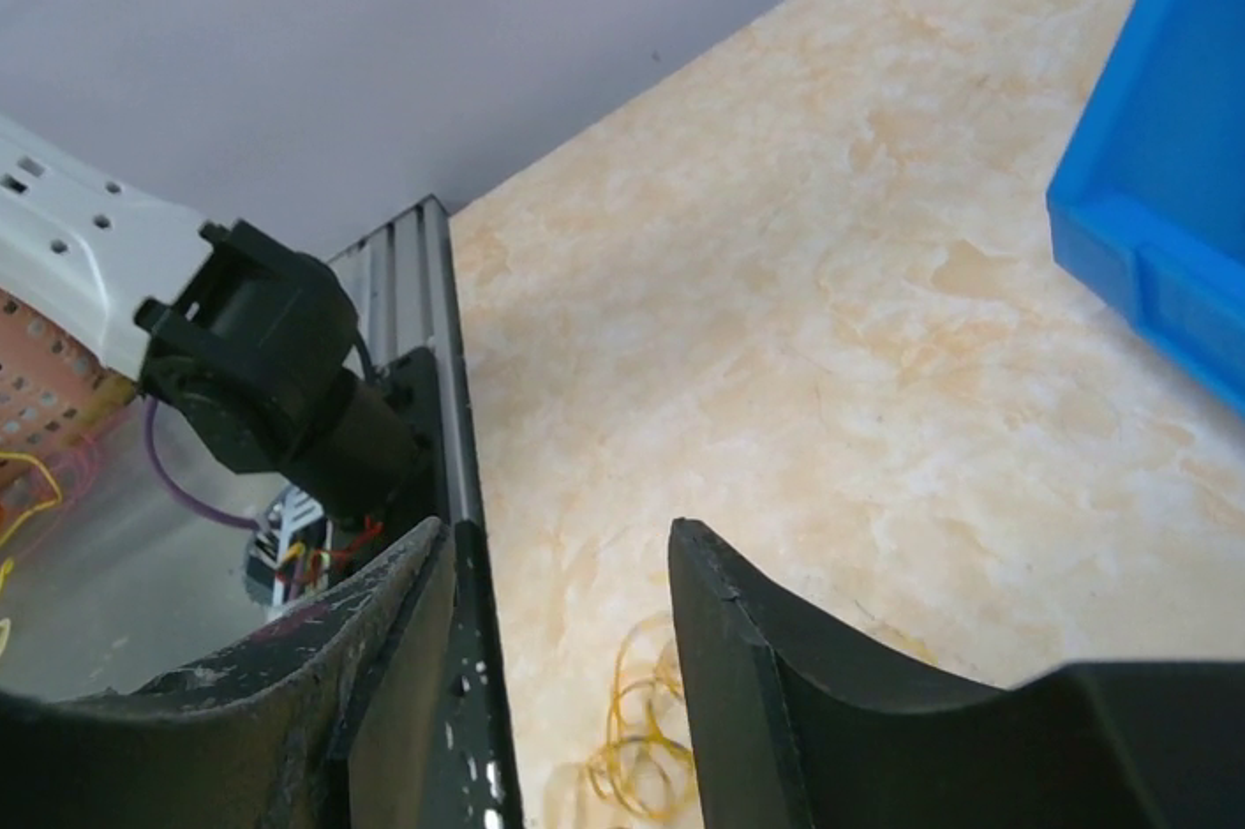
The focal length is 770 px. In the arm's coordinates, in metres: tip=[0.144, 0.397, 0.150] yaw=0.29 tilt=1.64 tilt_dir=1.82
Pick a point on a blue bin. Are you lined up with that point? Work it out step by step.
Blue bin: at (1191, 193)
Spot straight below the gripper: (777, 770)
Gap right in the picture ≈ 0.179 m
Gap up in the picture ≈ 0.133 m
Picture right, in the arm's axes = (cos(yaw), sin(yaw)) = (cos(0.29), sin(0.29)) = (0.958, 0.286)
Picture up, in the arm's axes = (-sin(yaw), cos(yaw)) = (-0.286, 0.958)
Move = gap right × picture right + gap up × picture up = 0.179 × (0.958, 0.286) + 0.133 × (-0.286, 0.958) = (0.133, 0.179) m
New position = tip + move = (0.144, 0.397) + (0.133, 0.179) = (0.277, 0.576) m
Length of the move = √(0.133² + 0.179²) = 0.223 m
Lined up (within 0.02 m)? 0.223 ≥ 0.02, so no
